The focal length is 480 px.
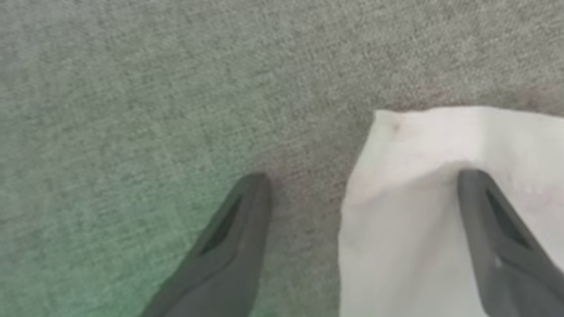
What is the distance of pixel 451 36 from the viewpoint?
99 mm

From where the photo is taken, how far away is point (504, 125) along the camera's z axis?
0.095 m

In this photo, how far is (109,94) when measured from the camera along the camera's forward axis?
10.8 centimetres

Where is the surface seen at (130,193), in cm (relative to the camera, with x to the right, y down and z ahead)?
(-2.9, 0.7, 10.3)

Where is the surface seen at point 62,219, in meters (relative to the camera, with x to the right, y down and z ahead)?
(-0.042, 0.012, 0.105)

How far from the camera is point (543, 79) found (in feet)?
0.310

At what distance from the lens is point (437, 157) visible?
9.7 cm

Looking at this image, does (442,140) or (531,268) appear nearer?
(531,268)

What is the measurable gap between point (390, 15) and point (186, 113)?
0.159 feet

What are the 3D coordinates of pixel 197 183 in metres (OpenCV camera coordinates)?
(-0.016, 0.005, 0.102)

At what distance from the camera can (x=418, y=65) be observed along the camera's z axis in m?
0.100

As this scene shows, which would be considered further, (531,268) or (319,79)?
(319,79)

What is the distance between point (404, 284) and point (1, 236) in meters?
0.080

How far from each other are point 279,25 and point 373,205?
0.145 ft

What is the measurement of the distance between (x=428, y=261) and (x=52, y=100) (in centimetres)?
8.6

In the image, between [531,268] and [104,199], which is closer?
[531,268]

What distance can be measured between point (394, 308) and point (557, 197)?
4.1 centimetres

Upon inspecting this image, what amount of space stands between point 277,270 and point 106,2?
70mm

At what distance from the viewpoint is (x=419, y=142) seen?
98 mm

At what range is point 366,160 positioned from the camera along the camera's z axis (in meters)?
0.100

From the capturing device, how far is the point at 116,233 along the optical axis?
10.3 cm
